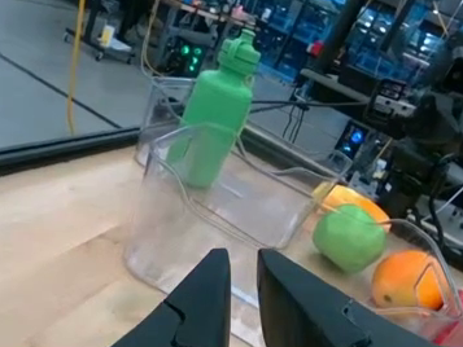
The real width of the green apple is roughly 7.5 centimetres.
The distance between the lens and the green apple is 47.3 centimetres.
